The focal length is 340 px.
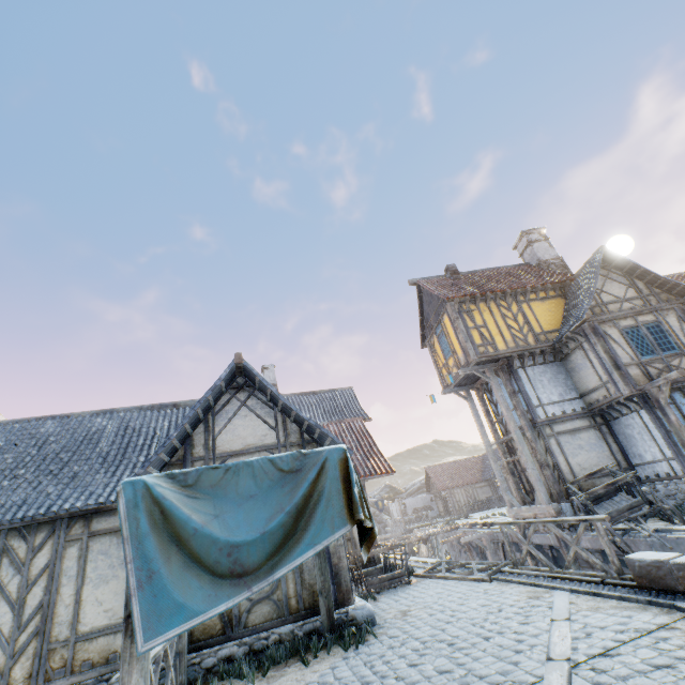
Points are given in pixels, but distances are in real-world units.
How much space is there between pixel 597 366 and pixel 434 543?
70.2 ft

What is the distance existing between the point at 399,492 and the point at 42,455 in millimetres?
61131

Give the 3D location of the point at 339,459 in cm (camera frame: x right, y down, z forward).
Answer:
(-4, 181, 528)

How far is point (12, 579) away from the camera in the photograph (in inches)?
268

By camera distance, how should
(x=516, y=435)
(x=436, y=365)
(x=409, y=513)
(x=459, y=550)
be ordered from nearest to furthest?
(x=516, y=435) → (x=436, y=365) → (x=459, y=550) → (x=409, y=513)

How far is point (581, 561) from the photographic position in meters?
12.1

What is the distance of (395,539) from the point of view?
75.9 feet

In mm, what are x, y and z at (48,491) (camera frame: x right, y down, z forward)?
(-6561, 3334, 7648)

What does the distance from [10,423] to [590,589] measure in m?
14.7

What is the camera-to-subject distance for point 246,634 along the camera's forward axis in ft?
22.2

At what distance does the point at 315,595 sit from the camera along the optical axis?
737cm

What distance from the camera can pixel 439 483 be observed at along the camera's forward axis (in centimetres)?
4088

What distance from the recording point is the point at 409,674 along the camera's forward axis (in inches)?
185

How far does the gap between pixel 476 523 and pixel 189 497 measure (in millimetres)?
21402

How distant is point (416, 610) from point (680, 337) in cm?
1417

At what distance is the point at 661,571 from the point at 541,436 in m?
9.23

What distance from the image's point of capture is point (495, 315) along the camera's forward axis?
1580 cm

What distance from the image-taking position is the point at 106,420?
10195 mm

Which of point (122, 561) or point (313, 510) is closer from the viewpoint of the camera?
point (313, 510)

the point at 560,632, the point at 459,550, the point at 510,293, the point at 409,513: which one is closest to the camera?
the point at 560,632

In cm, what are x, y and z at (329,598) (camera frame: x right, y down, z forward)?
(-27, 517, 691)

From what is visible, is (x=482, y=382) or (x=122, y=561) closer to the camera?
(x=122, y=561)

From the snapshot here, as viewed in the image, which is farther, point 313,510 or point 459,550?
point 459,550
